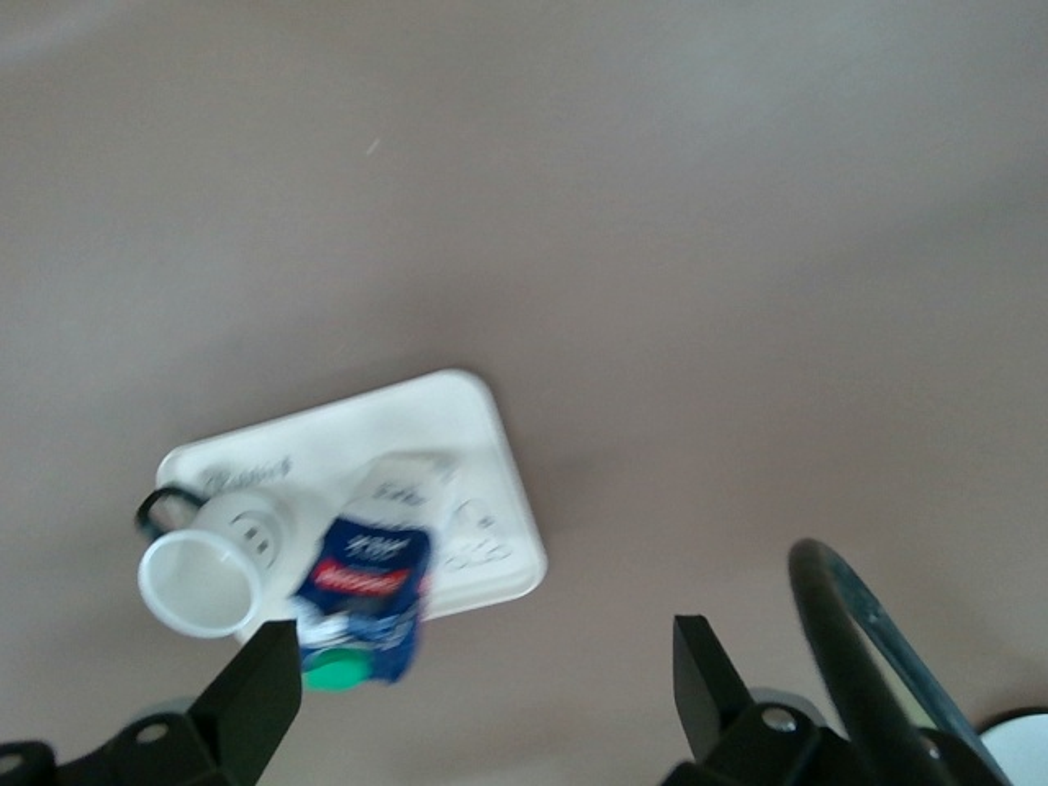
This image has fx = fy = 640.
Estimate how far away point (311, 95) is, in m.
0.462
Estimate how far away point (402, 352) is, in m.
0.521
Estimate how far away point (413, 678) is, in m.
0.626
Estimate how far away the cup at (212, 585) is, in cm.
51.1
